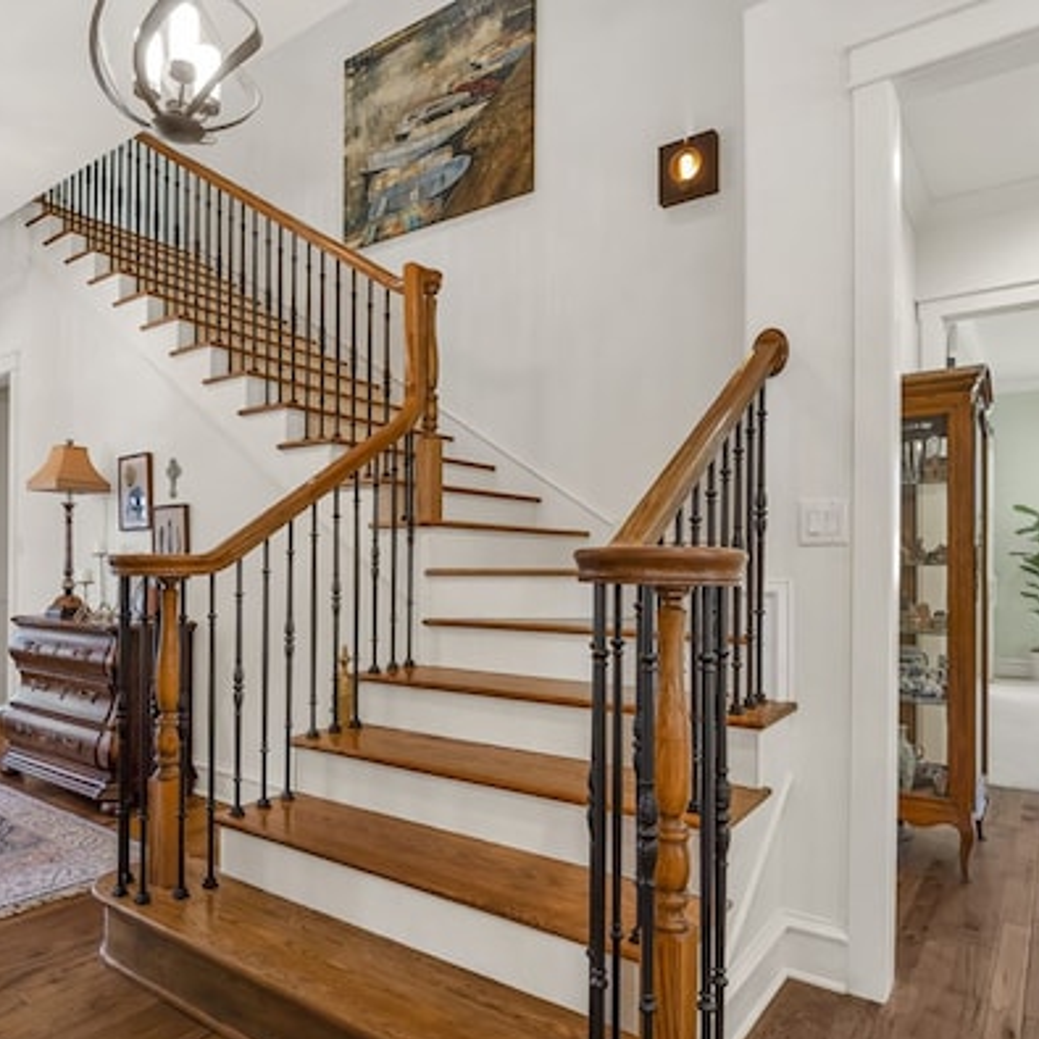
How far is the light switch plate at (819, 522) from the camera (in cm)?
219.7
